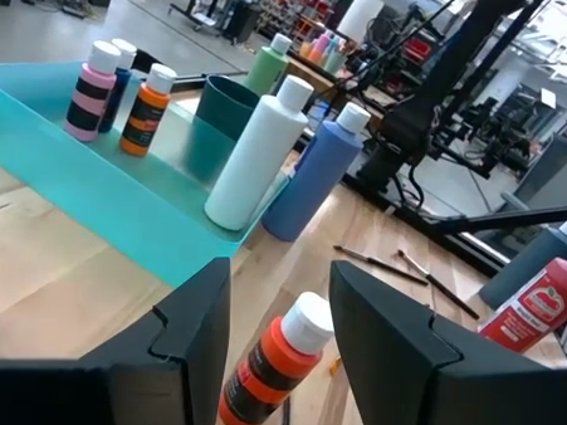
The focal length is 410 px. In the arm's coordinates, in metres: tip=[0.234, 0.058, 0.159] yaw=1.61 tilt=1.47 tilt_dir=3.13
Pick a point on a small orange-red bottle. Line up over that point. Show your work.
Small orange-red bottle: at (270, 364)
Spot straight below the gripper: below the image
Offset right in the image ≈ 0.059 m
Offset up in the image ≈ 0.080 m
Image right, in the arm's axes = (cos(yaw), sin(yaw)) = (cos(1.61), sin(1.61)) = (-0.039, 0.999)
Image up, in the arm's axes = (-sin(yaw), cos(yaw)) = (-0.999, -0.039)
Move = offset right × image right + offset up × image up = 0.059 × (-0.039, 0.999) + 0.080 × (-0.999, -0.039) = (-0.082, 0.056) m
New position = tip + move = (0.234, 0.058) + (-0.082, 0.056) = (0.152, 0.114) m
Length of the move = √((-0.082)² + 0.056²) = 0.099 m
Lined up before moving (within 0.02 m)? 0.099 ≥ 0.02, so no
